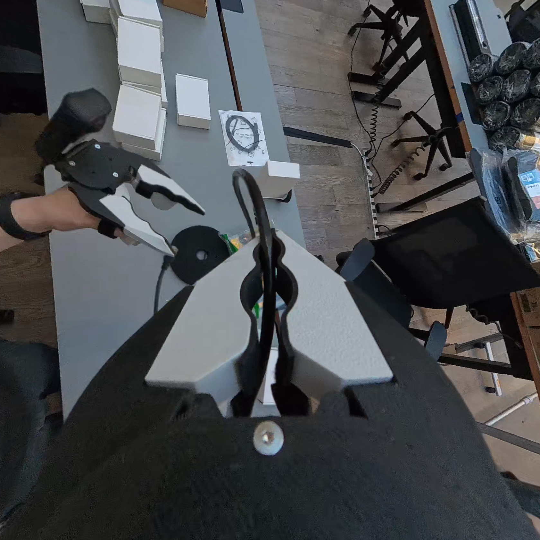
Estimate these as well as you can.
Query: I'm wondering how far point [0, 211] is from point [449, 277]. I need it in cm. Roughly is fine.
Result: 139
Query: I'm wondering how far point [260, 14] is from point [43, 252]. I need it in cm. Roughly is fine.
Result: 232
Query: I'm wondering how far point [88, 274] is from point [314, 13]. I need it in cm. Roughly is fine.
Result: 288
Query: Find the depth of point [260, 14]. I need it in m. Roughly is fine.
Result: 1.96
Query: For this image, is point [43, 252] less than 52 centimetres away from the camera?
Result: No.
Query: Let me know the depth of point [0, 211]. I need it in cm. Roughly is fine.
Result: 31
